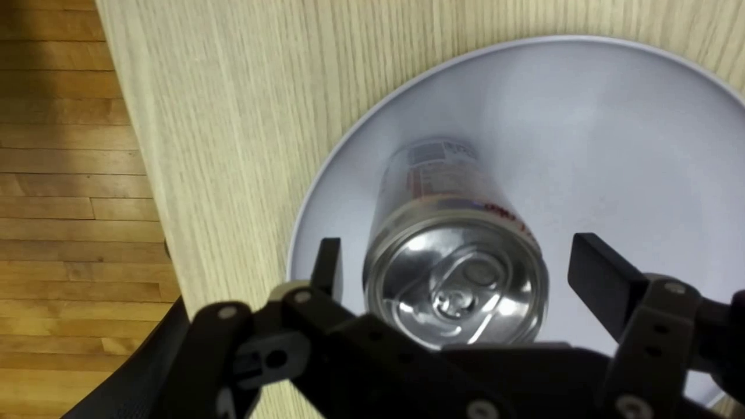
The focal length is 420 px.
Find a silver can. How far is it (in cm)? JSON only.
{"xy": [456, 275], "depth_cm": 12.3}
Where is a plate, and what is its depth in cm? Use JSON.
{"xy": [601, 123], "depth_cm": 20.8}
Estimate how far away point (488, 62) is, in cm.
19.3
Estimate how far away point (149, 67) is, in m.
0.210
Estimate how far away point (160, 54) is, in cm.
20.7
